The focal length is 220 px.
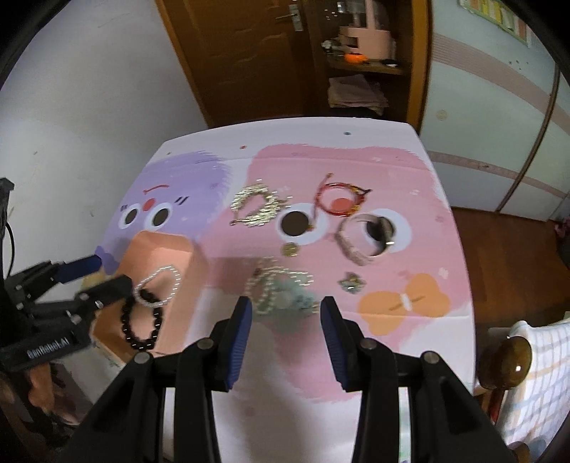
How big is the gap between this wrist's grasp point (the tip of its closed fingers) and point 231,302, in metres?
0.137

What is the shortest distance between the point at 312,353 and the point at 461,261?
0.223 meters

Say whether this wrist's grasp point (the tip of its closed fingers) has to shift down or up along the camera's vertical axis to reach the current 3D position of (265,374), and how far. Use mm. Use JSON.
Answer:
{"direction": "down", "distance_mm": 97}

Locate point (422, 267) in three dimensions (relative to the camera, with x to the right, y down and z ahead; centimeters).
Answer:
(16.6, 2.7, 22.6)

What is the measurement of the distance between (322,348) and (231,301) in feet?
0.381

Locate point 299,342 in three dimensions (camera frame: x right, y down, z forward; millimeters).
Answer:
(14, 100, 211)

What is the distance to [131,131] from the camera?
31.01 inches

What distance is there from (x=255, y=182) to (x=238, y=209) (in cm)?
6.0

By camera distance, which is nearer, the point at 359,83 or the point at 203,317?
the point at 203,317

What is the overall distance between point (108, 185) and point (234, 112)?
1.048m

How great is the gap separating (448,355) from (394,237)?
163 millimetres

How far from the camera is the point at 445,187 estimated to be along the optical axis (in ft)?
2.928

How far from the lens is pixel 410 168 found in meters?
0.315

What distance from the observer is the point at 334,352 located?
0.086 m

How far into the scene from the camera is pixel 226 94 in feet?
4.011

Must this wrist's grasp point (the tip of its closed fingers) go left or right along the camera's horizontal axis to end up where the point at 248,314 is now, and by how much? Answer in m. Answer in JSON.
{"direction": "left", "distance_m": 0.021}

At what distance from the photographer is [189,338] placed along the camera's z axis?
0.228 m

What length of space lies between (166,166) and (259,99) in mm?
1156

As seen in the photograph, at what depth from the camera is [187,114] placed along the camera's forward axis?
3.903ft

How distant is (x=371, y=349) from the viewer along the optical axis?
7.1cm

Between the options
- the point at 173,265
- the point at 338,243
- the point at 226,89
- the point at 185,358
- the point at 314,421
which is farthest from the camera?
the point at 226,89

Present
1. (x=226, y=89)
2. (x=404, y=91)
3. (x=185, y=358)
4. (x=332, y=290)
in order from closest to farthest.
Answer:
(x=185, y=358) < (x=332, y=290) < (x=404, y=91) < (x=226, y=89)

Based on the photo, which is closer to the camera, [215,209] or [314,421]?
[314,421]

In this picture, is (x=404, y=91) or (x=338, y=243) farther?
(x=404, y=91)

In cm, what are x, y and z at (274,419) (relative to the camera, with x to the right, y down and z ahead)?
(-1.1, 17.6, 16.8)

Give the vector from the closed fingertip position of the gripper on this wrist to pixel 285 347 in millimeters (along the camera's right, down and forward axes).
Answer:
(-2, 70, 81)

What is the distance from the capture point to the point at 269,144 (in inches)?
15.86
